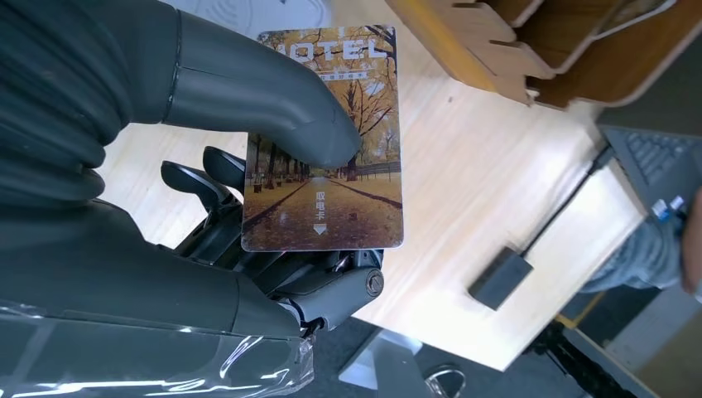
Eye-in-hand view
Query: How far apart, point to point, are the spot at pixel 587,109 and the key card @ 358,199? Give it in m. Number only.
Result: 0.346
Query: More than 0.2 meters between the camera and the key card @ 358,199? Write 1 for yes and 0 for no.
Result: 0
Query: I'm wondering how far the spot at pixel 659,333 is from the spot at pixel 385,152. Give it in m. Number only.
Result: 2.961
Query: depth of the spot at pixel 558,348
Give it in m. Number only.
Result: 1.889
